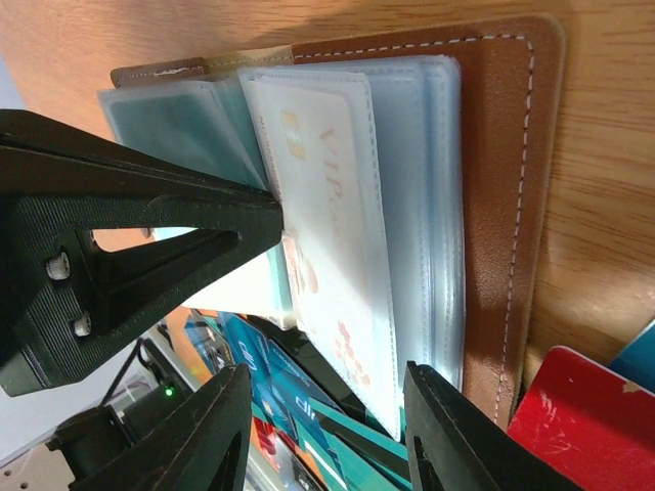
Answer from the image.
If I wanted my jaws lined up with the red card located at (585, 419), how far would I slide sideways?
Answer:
2.1 in to the right or so.
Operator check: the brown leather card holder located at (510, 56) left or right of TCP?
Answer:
Pretty sure it's right.
